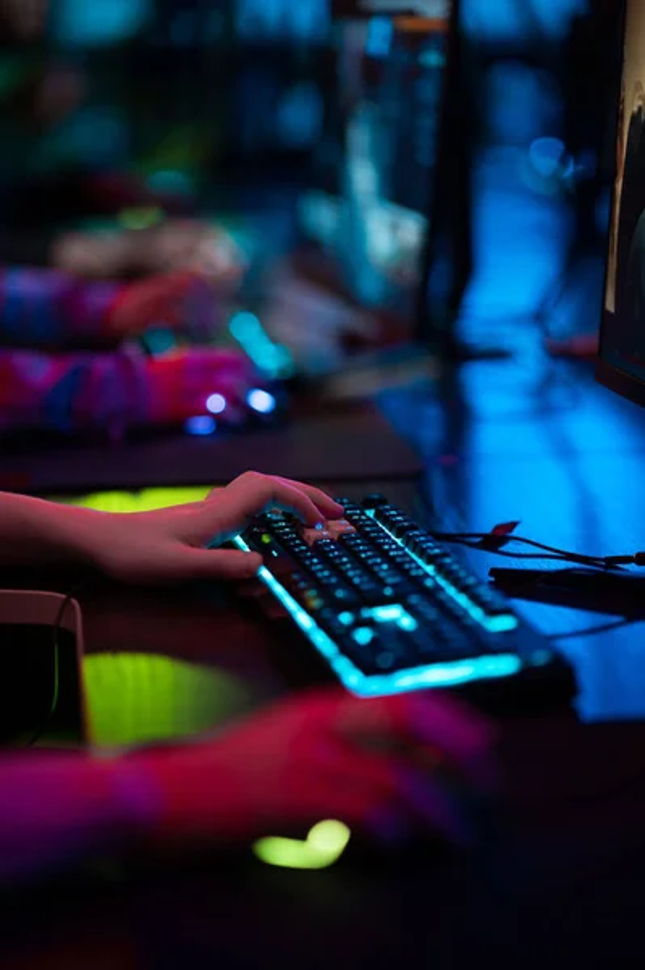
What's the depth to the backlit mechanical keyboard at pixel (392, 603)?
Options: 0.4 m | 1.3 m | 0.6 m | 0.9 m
1.3 m
